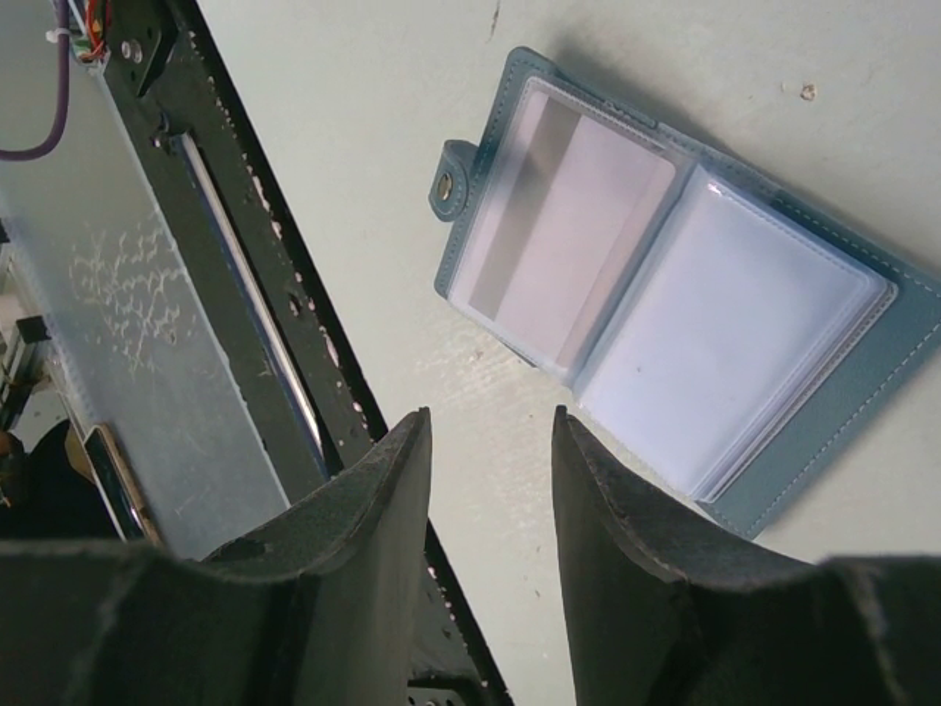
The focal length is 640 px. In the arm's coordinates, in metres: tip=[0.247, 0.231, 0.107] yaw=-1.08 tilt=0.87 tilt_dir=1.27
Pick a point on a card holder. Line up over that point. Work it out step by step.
Card holder: at (731, 327)
Where the gripper would land: (652, 343)
Offset right in the picture ≈ 0.025 m
Offset up in the picture ≈ 0.011 m
Picture right, in the arm's axes = (cos(yaw), sin(yaw)) = (cos(-1.08), sin(-1.08)) = (0.471, -0.882)
Picture up, in the arm's axes = (-sin(yaw), cos(yaw)) = (0.882, 0.471)
Move = offset right × picture right + offset up × picture up = 0.025 × (0.471, -0.882) + 0.011 × (0.882, 0.471) = (0.021, -0.017) m
Target = tip + move = (0.247, 0.231) + (0.021, -0.017) = (0.268, 0.214) m
Length of the move = √(0.021² + (-0.017)²) = 0.027 m
Lined up before the move (within 0.02 m)? 0.027 ≥ 0.02, so no
